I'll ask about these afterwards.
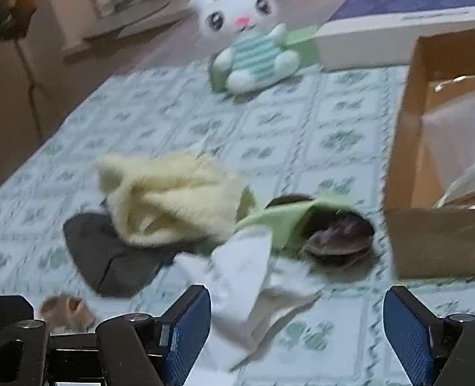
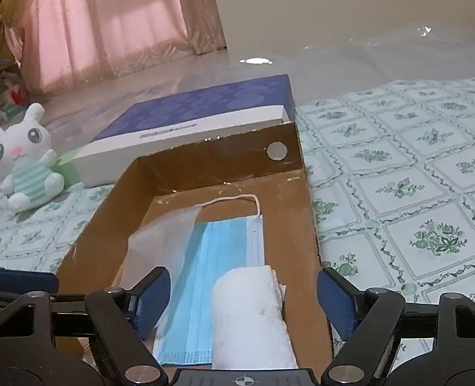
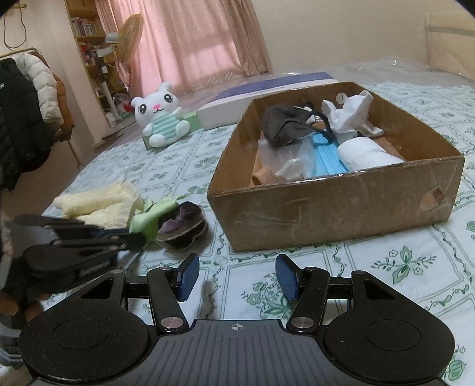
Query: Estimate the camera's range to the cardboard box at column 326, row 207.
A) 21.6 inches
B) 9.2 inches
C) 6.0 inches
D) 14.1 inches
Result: C) 6.0 inches
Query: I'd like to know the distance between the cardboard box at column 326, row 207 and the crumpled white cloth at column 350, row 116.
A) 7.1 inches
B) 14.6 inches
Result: A) 7.1 inches
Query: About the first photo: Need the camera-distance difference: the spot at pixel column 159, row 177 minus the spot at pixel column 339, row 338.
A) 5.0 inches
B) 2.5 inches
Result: A) 5.0 inches
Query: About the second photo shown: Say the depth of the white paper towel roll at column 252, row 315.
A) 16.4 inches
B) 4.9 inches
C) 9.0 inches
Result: C) 9.0 inches
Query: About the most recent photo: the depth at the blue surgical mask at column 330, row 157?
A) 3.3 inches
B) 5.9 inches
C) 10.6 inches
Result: C) 10.6 inches
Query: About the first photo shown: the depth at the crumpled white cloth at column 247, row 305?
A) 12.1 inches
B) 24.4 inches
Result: A) 12.1 inches
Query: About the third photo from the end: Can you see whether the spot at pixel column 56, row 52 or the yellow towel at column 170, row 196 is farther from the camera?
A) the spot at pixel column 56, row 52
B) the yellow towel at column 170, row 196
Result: A) the spot at pixel column 56, row 52
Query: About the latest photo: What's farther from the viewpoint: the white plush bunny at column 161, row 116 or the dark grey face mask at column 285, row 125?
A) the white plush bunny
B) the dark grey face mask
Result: A) the white plush bunny
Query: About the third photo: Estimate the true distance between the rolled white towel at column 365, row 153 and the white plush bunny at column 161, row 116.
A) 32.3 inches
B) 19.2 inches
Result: B) 19.2 inches
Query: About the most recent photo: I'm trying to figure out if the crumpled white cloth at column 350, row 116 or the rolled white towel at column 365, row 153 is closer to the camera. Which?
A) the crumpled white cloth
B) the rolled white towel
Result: B) the rolled white towel
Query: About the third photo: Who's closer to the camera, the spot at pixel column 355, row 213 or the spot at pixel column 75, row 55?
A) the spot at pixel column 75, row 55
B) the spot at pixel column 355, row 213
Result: B) the spot at pixel column 355, row 213
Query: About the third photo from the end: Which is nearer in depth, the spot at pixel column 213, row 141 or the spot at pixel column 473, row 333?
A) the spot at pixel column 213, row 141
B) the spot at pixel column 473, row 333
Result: B) the spot at pixel column 473, row 333
